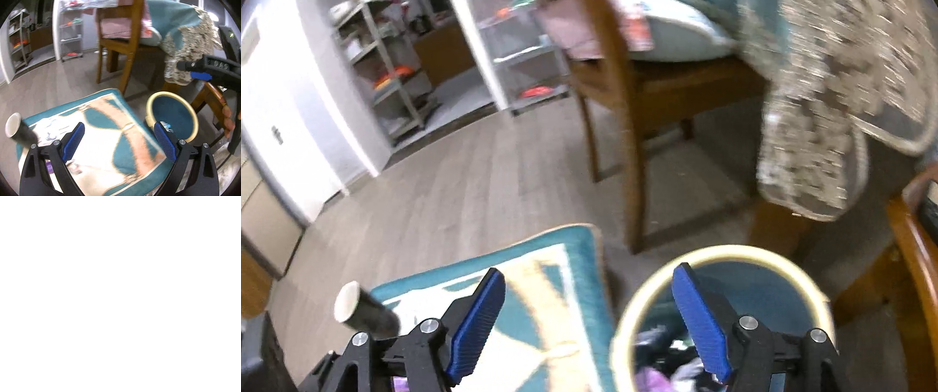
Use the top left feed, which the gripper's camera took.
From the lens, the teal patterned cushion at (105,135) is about 0.273 m away.
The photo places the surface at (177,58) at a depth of 0.349 m.
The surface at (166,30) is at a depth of 0.353 m.
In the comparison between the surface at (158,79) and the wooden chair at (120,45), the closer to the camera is the wooden chair at (120,45).
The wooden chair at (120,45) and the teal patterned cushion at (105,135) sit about 0.451 m from each other.
